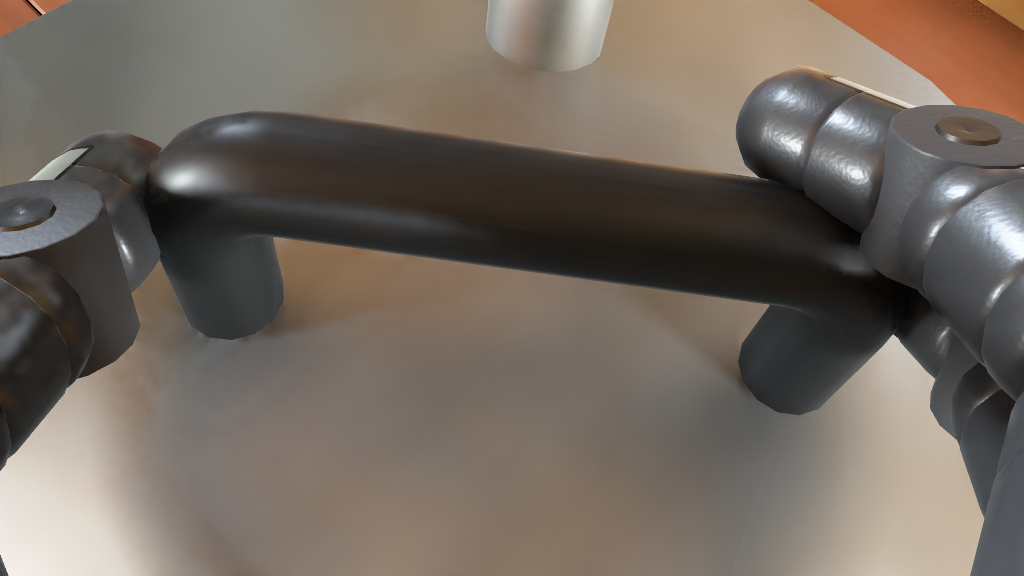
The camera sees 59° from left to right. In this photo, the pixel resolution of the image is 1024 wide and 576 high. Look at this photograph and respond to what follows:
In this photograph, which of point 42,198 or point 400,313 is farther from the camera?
point 400,313

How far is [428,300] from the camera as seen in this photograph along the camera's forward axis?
0.478ft

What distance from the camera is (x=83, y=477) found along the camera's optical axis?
0.426ft

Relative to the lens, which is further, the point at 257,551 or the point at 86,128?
the point at 86,128

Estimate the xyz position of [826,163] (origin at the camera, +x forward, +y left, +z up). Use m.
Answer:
(0.107, -0.037, 0.015)

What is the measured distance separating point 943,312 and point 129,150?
102mm

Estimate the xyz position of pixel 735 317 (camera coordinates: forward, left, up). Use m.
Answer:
(0.151, -0.037, -0.005)

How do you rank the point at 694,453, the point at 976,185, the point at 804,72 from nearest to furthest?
the point at 976,185 < the point at 804,72 < the point at 694,453

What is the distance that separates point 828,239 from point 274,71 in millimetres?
111

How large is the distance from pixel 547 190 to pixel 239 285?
0.048m

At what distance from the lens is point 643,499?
133 mm

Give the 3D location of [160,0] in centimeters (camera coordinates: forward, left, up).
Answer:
(19.6, 7.7, 6.3)

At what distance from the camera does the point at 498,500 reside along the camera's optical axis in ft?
0.430

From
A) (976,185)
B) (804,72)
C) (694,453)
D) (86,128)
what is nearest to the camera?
(976,185)

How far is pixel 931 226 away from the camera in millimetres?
92

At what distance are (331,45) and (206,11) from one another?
3.3cm

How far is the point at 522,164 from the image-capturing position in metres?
0.109

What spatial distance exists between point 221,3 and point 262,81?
3.4 centimetres

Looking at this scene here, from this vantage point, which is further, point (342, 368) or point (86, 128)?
point (86, 128)

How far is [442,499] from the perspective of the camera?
130mm

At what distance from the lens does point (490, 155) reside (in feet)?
0.360

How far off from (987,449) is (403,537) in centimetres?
7.5

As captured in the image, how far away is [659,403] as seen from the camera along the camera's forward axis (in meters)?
0.141
